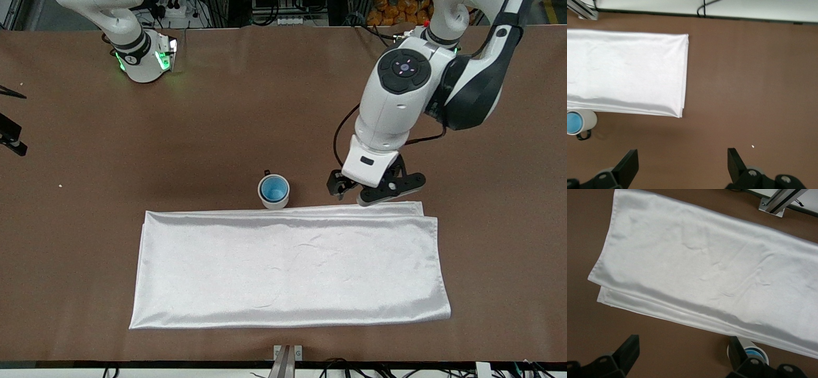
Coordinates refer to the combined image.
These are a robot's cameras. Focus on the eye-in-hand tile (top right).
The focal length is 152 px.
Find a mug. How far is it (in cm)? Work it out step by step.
Location: (590, 117)
Edges: (582, 109), (582, 131)
Apparent size = 131 - 109 = 22 px
True size ≈ 9.0 cm
Distance = focal length * true size / apparent size = 152 * 9.0 / 22 = 62.2 cm
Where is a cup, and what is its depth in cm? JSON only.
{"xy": [572, 122], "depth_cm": 59.0}
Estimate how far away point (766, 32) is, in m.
0.639
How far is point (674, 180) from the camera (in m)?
0.642
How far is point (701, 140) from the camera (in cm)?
64.1
